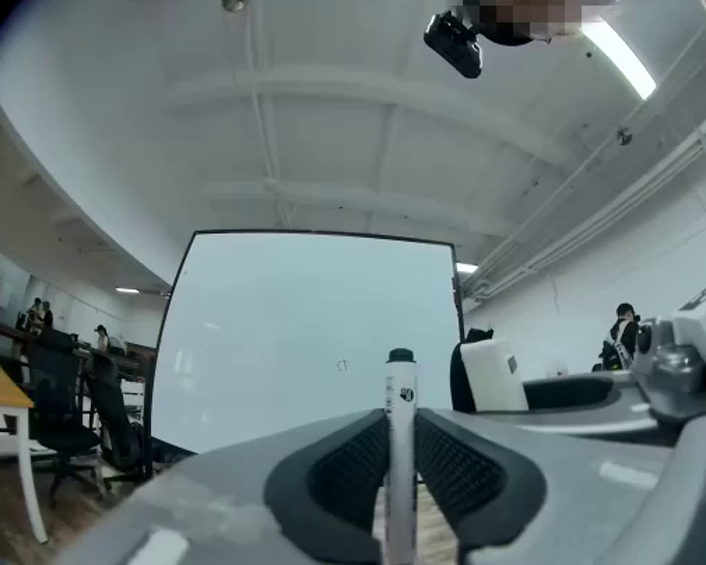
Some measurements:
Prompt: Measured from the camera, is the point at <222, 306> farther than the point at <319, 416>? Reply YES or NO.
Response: YES

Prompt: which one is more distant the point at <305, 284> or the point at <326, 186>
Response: the point at <326, 186>

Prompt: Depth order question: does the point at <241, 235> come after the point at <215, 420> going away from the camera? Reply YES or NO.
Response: YES

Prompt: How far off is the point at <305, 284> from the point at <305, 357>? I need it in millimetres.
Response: 270 millimetres

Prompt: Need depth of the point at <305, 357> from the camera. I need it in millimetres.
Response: 721 millimetres

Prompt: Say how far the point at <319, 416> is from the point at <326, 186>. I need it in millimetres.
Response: 3919 millimetres

